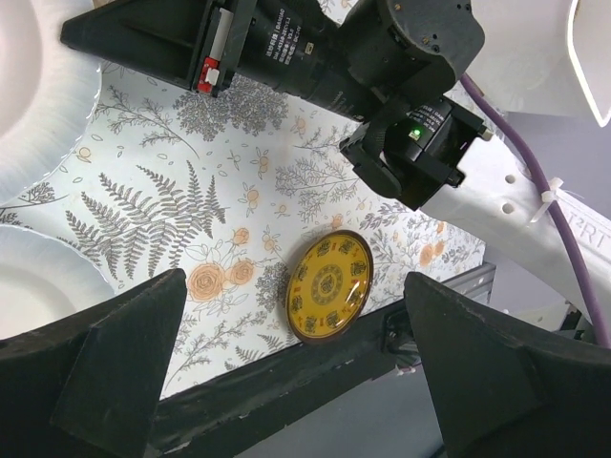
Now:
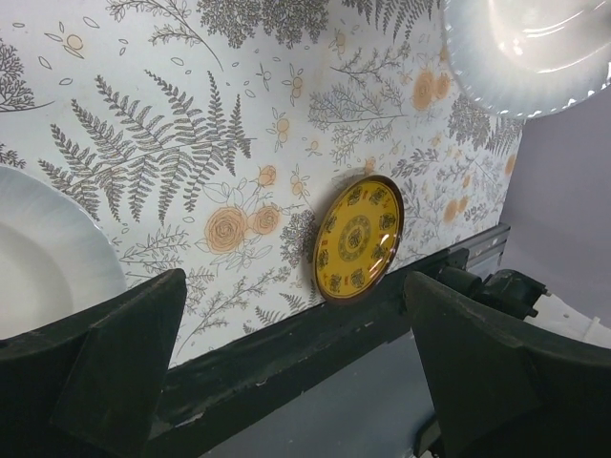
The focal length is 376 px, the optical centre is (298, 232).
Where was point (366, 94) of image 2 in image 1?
[328, 163]
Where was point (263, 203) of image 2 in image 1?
[238, 259]
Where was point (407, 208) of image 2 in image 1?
[378, 255]
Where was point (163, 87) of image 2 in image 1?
[151, 176]
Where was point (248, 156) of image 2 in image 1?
[223, 222]
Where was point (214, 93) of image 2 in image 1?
[192, 176]
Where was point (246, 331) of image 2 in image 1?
[228, 368]
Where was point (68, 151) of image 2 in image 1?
[78, 229]
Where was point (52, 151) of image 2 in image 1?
[66, 229]
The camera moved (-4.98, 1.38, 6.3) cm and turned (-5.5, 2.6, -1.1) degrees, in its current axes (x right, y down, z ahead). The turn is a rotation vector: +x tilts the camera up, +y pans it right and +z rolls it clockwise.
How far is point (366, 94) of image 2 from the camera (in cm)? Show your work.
Same point in image 1: (328, 163)
Lens distortion: small
Corrected for the turn = (328, 163) rotated by (5.5, -2.6, 1.1) degrees = (313, 126)
Parallax in x = 313 - 366 = -53 px
Pixels from centre = 313 - 298 = 15 px
Depth = (focal length * move right - pixels from centre * move ahead) / parallax = (376 * (-4.98) - 15 * 6.3) / (-53) = (-1872.48 - 94.5) / (-53) = -1966.98 / (-53) = 37.1 cm
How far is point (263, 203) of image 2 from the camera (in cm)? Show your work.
Same point in image 1: (238, 259)
Lens distortion: small
Corrected for the turn = (238, 259) rotated by (5.5, -2.6, 1.1) degrees = (220, 222)
Parallax in x = 220 - 263 = -43 px
Pixels from centre = 220 - 298 = -78 px
Depth = (focal length * move right - pixels from centre * move ahead) / parallax = (376 * (-4.98) - (-78) * 6.3) / (-43) = (-1872.48 - (-491.4)) / (-43) = -1381.08 / (-43) = 32.1 cm
